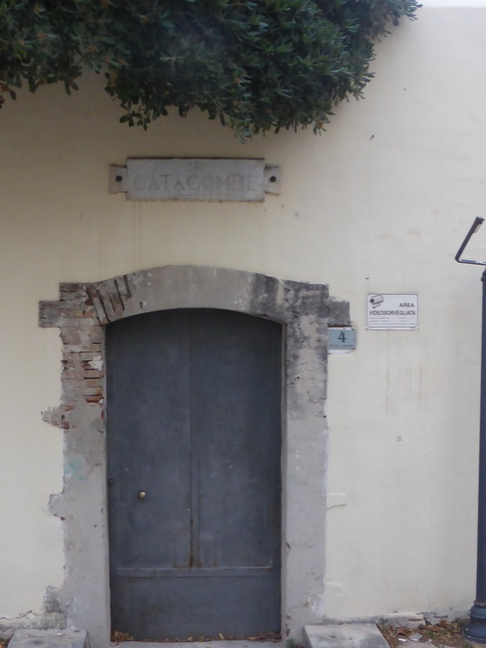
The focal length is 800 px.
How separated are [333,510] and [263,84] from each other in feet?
8.14

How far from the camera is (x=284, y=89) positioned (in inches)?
165

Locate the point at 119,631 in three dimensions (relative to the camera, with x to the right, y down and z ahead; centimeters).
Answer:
(-79, 196, 497)

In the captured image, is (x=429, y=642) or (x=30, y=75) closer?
(x=30, y=75)

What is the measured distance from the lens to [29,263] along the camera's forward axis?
4665mm

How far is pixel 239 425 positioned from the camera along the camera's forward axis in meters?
5.02

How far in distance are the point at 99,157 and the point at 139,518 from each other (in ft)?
7.27

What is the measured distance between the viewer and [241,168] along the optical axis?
4716 mm

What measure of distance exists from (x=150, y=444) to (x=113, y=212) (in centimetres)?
145

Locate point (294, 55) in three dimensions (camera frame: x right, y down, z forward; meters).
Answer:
(0.26, -1.36, 4.15)

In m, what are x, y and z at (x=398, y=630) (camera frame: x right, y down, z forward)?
(0.95, 1.87, 4.82)

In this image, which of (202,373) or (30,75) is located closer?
(30,75)

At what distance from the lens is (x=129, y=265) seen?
4.71 m

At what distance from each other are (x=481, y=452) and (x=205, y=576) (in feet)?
6.10

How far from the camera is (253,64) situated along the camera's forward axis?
4014 millimetres

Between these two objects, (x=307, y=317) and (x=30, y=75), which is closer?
(x=30, y=75)

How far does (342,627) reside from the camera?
4.79 metres

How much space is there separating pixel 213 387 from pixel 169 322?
0.49 metres

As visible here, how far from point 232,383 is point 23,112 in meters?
2.03

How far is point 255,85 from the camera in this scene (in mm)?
4169

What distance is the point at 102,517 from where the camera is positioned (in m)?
4.70
